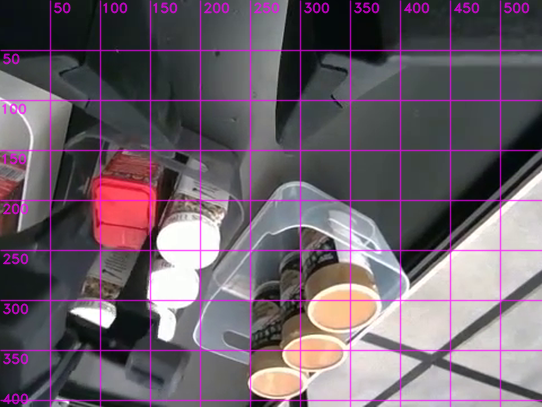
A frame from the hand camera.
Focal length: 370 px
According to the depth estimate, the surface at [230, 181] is 29.4 cm from the camera.
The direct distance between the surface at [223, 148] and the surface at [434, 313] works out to 169.0 cm.
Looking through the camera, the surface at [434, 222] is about 39.6 cm away.
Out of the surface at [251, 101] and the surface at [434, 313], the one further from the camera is the surface at [434, 313].
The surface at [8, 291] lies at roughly 16.0 cm from the camera.
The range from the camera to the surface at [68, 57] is 5.5 cm.
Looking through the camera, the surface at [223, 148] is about 33.1 cm away.
